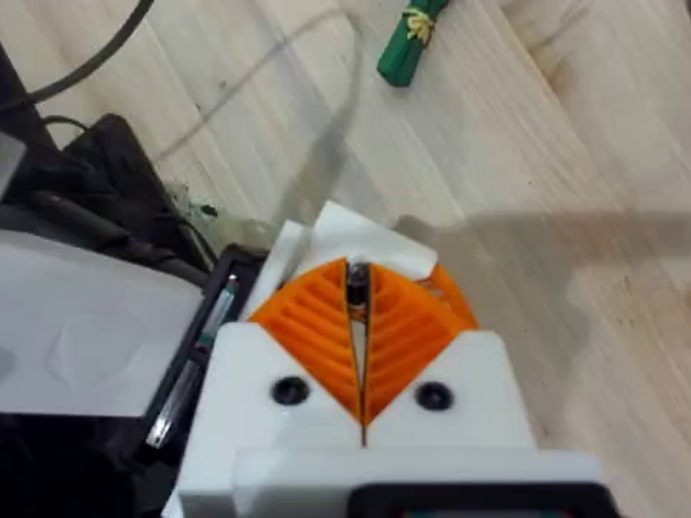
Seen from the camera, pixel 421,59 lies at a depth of 37.4cm.
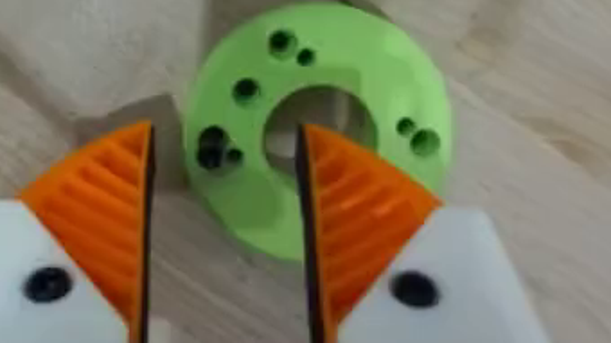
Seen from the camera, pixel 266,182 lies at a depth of 21.9cm.
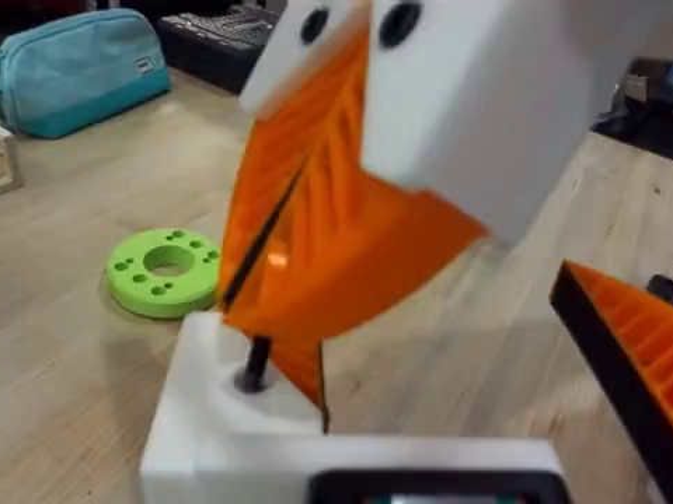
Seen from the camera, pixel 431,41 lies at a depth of 10.0cm.
